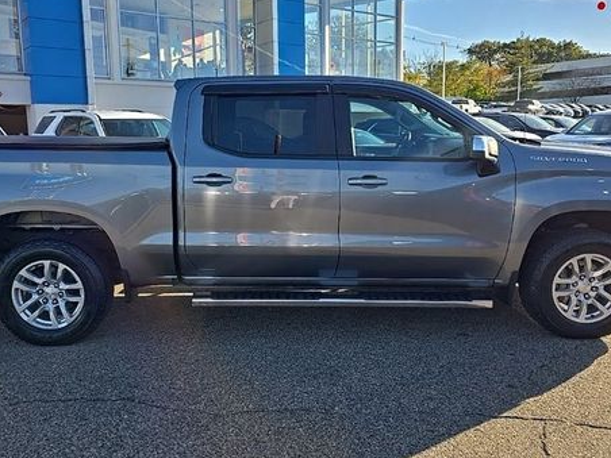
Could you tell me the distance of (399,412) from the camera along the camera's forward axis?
139 inches

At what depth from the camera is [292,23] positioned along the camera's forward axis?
2274 centimetres

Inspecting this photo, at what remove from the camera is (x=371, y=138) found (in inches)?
180

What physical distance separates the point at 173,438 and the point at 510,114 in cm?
2153

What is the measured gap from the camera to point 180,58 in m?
21.7

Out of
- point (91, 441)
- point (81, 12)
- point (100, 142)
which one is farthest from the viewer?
point (81, 12)

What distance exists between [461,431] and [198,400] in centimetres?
158

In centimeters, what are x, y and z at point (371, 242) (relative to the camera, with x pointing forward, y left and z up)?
(452, -50, -10)

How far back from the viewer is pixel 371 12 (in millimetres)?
28520

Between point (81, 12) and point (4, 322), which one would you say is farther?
point (81, 12)

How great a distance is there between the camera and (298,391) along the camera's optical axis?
379 cm

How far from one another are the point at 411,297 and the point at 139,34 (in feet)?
62.5

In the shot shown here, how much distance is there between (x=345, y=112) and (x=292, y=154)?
54cm

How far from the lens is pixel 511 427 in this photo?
133 inches

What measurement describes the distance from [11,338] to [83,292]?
2.53 feet

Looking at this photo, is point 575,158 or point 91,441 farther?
point 575,158

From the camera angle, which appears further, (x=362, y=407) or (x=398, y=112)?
(x=398, y=112)

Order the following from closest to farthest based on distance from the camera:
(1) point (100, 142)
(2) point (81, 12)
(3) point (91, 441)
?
1. (3) point (91, 441)
2. (1) point (100, 142)
3. (2) point (81, 12)

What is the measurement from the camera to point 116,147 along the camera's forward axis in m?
4.46

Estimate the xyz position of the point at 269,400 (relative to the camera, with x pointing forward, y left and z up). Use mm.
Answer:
(3666, 225, -1070)

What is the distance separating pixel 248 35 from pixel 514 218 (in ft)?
67.0

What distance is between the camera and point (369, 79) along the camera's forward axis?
4.75 metres

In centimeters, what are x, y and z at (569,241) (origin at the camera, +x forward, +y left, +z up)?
(455, -202, -9)
